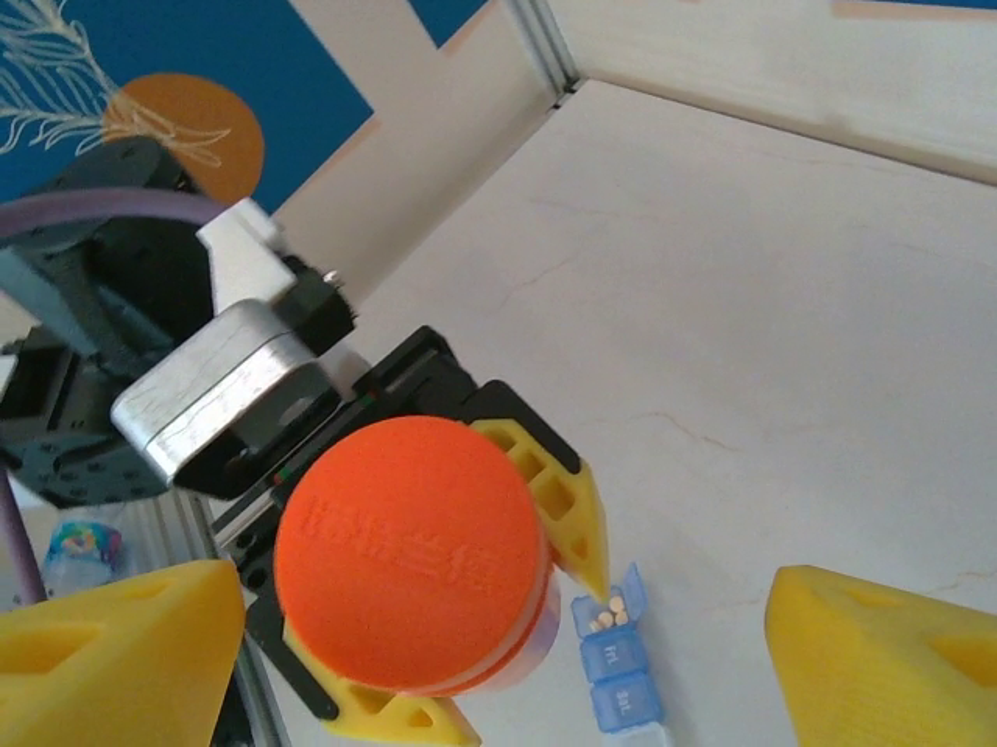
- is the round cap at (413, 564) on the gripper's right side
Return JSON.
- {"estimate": false}
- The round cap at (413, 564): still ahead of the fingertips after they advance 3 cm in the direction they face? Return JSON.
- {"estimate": false}
